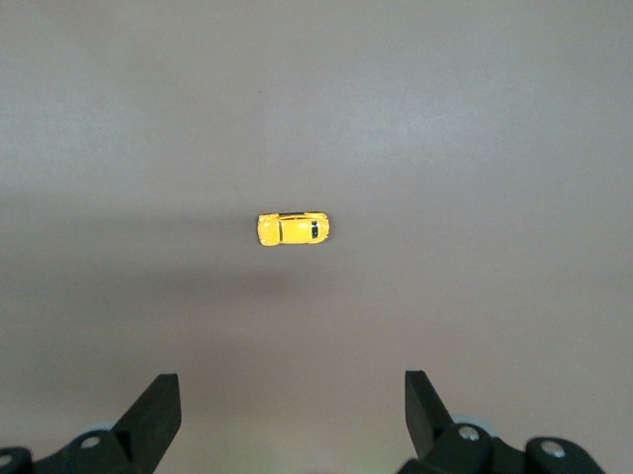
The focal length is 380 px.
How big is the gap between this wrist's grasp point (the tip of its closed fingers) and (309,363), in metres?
0.485

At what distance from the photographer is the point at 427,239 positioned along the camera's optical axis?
0.579 metres

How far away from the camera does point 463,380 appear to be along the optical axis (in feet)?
2.031

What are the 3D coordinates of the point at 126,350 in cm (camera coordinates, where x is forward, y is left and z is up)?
(63.5, 32.2, -18.7)

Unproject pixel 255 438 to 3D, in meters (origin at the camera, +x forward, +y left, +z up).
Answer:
(0.658, 0.109, -0.347)

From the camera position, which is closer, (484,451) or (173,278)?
(484,451)

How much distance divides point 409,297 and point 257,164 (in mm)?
311

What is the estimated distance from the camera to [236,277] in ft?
1.987

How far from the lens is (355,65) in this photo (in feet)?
1.761

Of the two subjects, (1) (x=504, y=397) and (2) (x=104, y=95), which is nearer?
(2) (x=104, y=95)

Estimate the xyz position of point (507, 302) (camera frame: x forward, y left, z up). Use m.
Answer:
(0.591, -0.294, -0.100)

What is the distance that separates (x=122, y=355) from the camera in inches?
25.07

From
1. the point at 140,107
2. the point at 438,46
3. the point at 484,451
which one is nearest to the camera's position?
the point at 484,451

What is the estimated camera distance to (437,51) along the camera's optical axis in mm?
528

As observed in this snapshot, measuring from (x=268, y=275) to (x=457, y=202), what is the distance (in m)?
0.307

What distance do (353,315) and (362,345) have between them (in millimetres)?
53

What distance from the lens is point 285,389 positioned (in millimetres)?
637

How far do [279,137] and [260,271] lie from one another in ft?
0.676

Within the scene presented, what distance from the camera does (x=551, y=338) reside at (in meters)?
0.599

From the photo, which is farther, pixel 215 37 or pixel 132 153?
pixel 132 153

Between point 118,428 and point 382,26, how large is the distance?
0.561 m

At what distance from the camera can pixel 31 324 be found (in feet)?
2.074

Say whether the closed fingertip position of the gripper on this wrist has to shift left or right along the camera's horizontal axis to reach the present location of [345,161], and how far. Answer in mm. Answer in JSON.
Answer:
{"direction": "right", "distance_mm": 50}

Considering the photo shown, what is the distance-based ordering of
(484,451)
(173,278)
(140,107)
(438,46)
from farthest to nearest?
(173,278) > (140,107) > (438,46) > (484,451)

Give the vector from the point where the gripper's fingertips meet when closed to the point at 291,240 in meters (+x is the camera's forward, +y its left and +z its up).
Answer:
(0.389, 0.029, 0.057)

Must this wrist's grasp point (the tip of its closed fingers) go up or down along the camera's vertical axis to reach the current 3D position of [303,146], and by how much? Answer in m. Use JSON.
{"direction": "up", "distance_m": 0.195}

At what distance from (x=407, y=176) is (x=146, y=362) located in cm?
52.1
